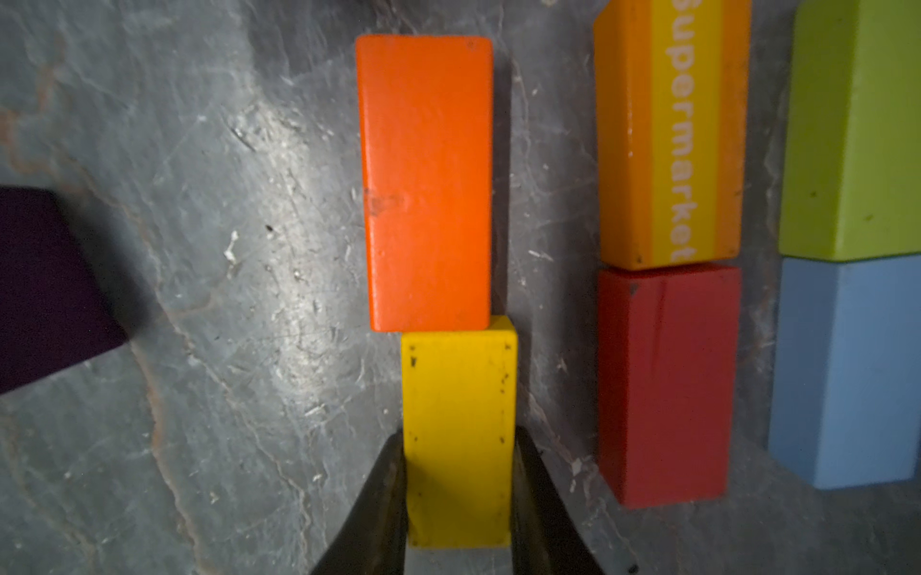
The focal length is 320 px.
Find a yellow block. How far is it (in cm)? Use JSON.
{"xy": [458, 366], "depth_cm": 7.9}
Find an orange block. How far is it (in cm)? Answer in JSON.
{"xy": [423, 76], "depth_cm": 6.8}
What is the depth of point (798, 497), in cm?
10.7
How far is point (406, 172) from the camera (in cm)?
7.1
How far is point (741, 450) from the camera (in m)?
0.103
